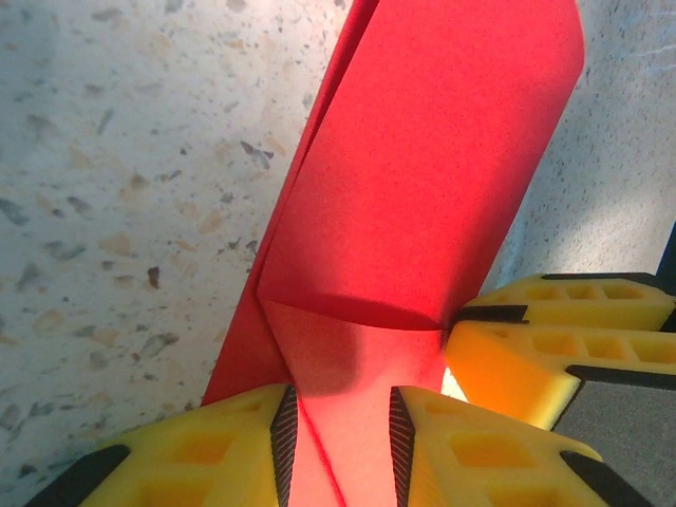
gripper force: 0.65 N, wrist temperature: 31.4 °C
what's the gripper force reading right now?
the gripper force is reading 0.65 N.
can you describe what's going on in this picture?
a folded piece of thin red material is lying on a pale speckled surface. yellow gripper fingers with black ridged tips are at the bottom, and another yellow and black gripper part reaches in from the right, touching or very near the red material. bright light falls across part of the scene.
Check whether the distance from the camera to the surface at (x=449, y=401) is below 10 centimeters.
Yes.
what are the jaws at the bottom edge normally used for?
gripping and holding things
Find the depth of the surface at (x=200, y=436). Give it in cm.
7.0 centimeters.
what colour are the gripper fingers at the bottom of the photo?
yellow with black tips
